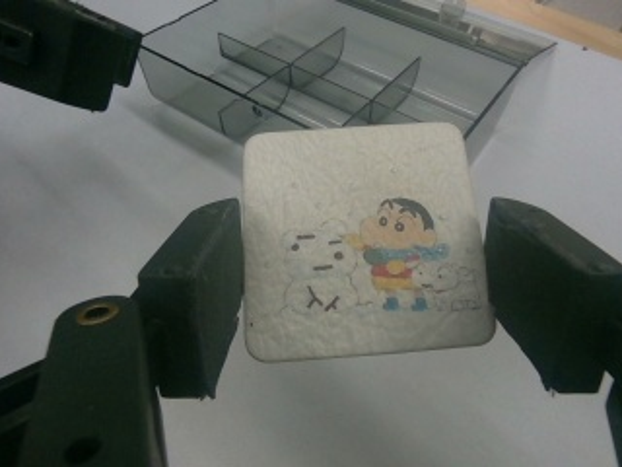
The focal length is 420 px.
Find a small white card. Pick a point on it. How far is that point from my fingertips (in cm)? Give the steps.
Where the fingertips would meet: at (367, 257), depth: about 11.2 cm
Small white card: at (364, 240), depth: about 8.9 cm
Ahead = object depth - fingertip depth = 8.9 - 11.2 = -2.3 cm
Right of the fingertips: about -0.2 cm
Down from the fingertips: about -0.5 cm
Straight-line distance = sqrt(ahead^2 + right^2 + down^2) = sqrt((-2.3)^2 + (-0.2)^2 + (-0.5)^2) = 2.4 cm
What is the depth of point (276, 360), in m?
0.09
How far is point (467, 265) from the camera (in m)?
0.09
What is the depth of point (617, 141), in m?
0.27
